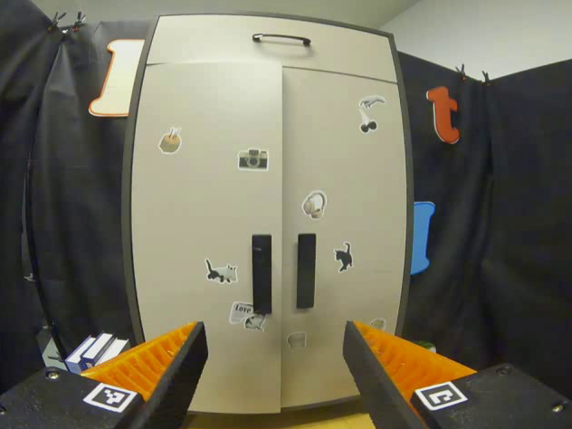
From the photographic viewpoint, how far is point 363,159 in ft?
1.718

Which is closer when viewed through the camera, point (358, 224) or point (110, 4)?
point (358, 224)

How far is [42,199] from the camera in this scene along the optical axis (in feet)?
2.184

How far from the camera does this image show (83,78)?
69.4 cm

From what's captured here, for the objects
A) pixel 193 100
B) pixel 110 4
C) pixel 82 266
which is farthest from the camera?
pixel 110 4

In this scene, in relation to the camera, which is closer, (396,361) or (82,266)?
(396,361)

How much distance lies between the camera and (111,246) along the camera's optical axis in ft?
2.562

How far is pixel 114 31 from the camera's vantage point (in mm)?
707

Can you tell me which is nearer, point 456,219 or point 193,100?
point 193,100

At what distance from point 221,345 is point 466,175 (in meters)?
1.073

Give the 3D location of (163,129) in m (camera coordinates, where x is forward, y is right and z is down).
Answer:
(0.444, -0.210, -0.163)

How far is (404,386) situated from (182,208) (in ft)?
1.433

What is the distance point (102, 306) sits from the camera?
77.0 centimetres

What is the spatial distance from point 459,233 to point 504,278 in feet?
0.972

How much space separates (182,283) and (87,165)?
0.605m

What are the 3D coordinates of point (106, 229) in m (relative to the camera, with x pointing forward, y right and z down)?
(0.771, -0.554, 0.060)

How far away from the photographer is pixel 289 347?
0.511 meters

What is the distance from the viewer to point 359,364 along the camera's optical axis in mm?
116

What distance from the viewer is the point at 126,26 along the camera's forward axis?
721 millimetres

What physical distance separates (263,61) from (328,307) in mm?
551

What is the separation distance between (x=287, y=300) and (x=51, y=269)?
0.767 metres

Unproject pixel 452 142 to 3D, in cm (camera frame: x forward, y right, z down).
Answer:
(96.9, 65.6, -30.9)

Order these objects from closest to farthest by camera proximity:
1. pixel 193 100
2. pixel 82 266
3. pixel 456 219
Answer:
1. pixel 193 100
2. pixel 82 266
3. pixel 456 219
